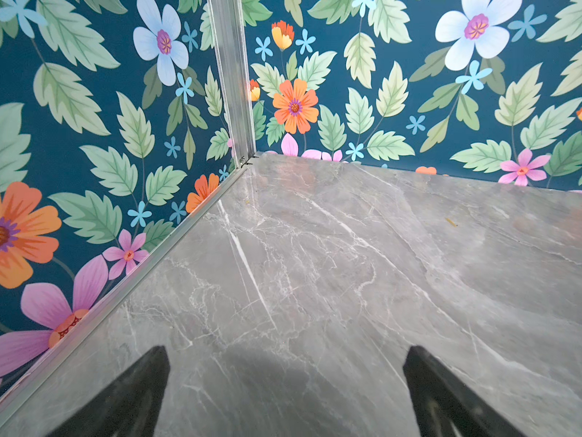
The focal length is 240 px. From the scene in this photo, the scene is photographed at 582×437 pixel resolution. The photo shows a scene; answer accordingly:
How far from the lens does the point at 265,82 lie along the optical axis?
44.5 centimetres

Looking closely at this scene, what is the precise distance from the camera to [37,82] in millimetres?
210

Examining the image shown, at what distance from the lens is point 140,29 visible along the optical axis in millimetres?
287

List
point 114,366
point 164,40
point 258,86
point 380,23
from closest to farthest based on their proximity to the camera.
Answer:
point 114,366 < point 164,40 < point 380,23 < point 258,86

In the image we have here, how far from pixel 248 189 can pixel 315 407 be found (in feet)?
0.91

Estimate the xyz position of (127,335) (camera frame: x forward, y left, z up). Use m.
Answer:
(0.204, 0.138, -0.092)

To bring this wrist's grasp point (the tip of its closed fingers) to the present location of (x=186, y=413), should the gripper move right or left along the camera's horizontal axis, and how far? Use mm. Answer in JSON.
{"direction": "left", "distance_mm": 68}

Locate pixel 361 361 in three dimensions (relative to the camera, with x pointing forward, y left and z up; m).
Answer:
(0.185, -0.053, -0.102)

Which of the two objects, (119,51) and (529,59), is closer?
(119,51)

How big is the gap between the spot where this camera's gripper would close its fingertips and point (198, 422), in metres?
0.12

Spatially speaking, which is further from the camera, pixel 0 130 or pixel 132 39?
pixel 132 39

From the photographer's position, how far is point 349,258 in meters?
0.26

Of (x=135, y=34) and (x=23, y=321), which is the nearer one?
(x=23, y=321)

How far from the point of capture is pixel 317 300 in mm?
226

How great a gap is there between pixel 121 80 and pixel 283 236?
0.814ft

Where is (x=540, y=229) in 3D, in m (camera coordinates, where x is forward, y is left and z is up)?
(0.290, -0.294, -0.013)

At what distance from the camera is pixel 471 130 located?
382 mm

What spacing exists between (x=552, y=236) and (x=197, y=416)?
1.291 feet

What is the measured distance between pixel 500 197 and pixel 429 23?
0.795 ft

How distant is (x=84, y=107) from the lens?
24.6cm

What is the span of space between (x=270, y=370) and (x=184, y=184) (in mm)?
309

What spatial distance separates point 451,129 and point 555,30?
137mm

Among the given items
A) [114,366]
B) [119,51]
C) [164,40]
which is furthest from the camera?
[164,40]

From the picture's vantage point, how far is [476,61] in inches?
13.35

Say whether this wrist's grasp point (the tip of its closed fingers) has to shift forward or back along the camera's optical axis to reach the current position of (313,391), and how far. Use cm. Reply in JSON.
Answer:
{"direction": "forward", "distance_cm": 7.7}

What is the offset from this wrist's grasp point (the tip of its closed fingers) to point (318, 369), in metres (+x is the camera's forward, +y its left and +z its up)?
(0.088, -0.022, -0.053)

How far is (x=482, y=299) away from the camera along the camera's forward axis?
8.75 inches
